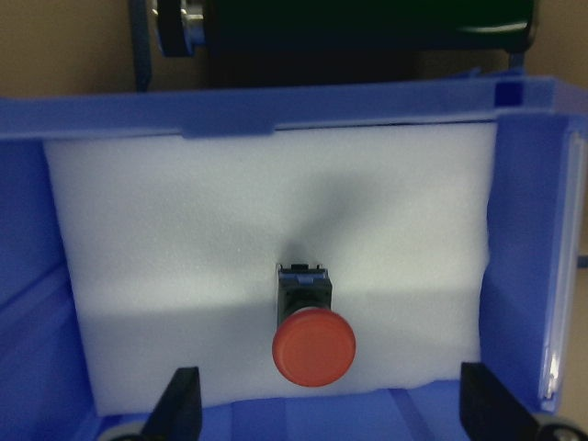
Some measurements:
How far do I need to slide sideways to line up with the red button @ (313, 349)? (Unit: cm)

left: 0.4 cm

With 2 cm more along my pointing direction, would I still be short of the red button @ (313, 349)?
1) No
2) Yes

2) Yes

